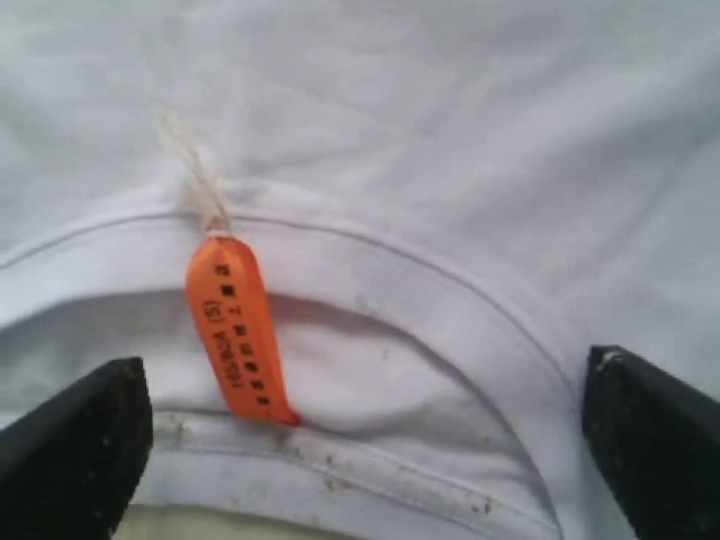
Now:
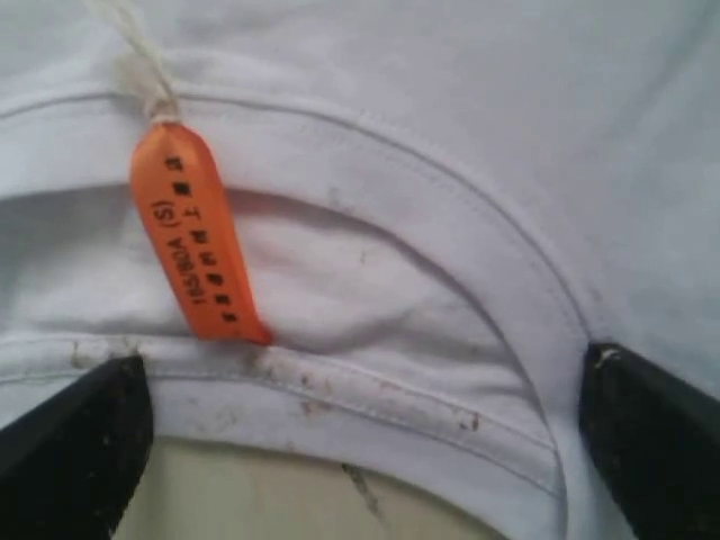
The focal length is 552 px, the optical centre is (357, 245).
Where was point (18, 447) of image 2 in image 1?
on the gripper
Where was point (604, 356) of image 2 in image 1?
on the gripper
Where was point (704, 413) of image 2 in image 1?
on the gripper
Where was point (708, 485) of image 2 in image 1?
on the gripper
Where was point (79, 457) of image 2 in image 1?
on the gripper
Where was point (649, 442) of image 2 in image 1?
on the gripper
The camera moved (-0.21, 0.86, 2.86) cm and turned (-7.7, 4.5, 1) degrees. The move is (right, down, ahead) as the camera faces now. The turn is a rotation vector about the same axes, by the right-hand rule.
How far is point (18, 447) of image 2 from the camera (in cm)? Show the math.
Same point in image 1: it moves with the camera, so can't triangulate
Depth by eye ≈ 8.2 cm
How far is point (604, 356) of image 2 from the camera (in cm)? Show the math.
Same point in image 1: it moves with the camera, so can't triangulate
Depth by eye ≈ 10.9 cm
